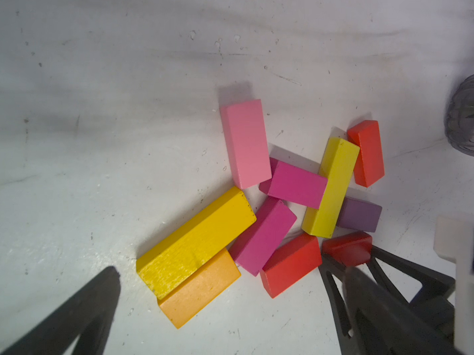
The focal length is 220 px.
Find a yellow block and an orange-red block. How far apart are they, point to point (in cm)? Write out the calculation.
Yellow block: at (342, 151), depth ≈ 20.8 cm
Orange-red block: at (295, 258), depth ≈ 20.5 cm
Difference in the image plane ≈ 10.1 cm
Depth difference = 20.8 − 20.5 = 0.3 cm
Distance = √(difference in the image plane² + depth difference²) = √(10.1² + 0.3²) = 10.1 cm
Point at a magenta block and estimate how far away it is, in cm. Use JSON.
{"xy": [253, 247], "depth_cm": 18.3}
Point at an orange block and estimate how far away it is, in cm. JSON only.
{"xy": [213, 277], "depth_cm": 17.3}
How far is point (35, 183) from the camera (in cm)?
13.2
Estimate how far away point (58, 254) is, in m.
0.142
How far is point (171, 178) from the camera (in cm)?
16.2
